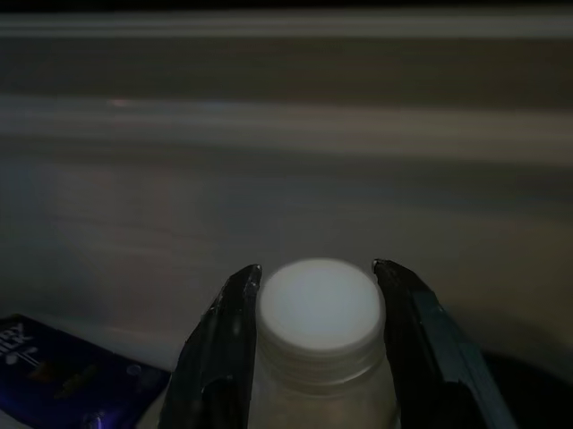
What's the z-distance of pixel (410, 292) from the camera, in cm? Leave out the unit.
8.6

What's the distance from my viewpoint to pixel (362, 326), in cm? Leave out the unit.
8.5

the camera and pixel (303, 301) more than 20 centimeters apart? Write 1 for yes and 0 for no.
0

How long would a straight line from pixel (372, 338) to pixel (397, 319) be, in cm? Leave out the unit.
0.8

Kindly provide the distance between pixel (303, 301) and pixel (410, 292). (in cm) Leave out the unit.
2.6

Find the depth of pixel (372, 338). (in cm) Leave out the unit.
8.5

